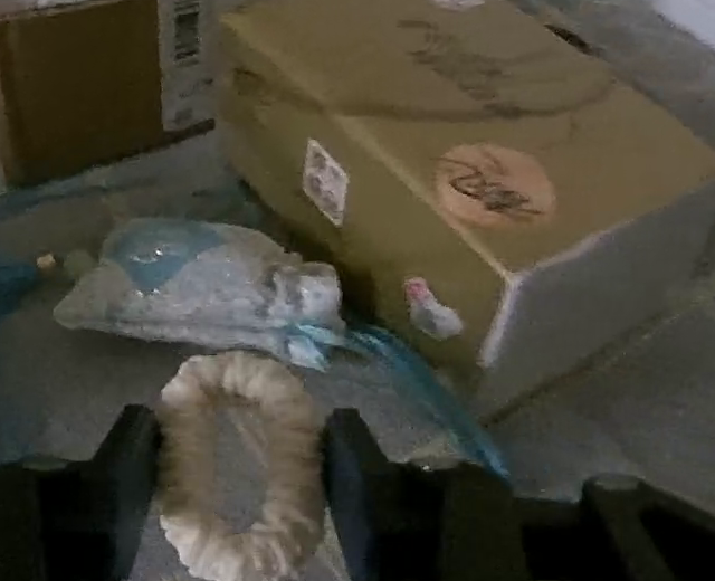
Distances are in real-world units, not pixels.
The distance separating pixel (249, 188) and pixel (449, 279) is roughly 10 centimeters.
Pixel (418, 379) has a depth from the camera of 21 centimeters.
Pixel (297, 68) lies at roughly 22 centimeters from the camera.
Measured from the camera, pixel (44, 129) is 25 centimeters away.
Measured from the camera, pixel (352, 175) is 21 centimeters away.
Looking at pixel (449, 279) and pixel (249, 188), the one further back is pixel (249, 188).
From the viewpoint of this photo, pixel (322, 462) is 14 centimeters away.
